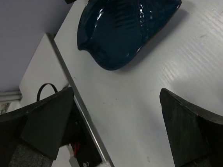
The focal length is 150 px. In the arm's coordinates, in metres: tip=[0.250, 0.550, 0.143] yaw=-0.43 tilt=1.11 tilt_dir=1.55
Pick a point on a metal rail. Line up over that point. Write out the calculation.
Metal rail: at (91, 127)
Where the gripper would land: (164, 89)
Gap right in the image ~ -0.170 m
Gap up in the image ~ -0.086 m
Image right, in the arm's axes = (cos(yaw), sin(yaw)) = (cos(-0.43), sin(-0.43)) = (0.909, -0.417)
Image up, in the arm's axes = (-sin(yaw), cos(yaw)) = (0.417, 0.909)
Move = gap right * image right + gap up * image up = -0.170 * (0.909, -0.417) + (-0.086) * (0.417, 0.909) = (-0.190, -0.007) m
Target = tip + move = (0.250, 0.550) + (-0.190, -0.007) = (0.060, 0.543) m
Length of the move = sqrt((-0.190)**2 + (-0.007)**2) = 0.190 m
Lined up before the move (within 0.02 m)? 0.190 >= 0.02, so no
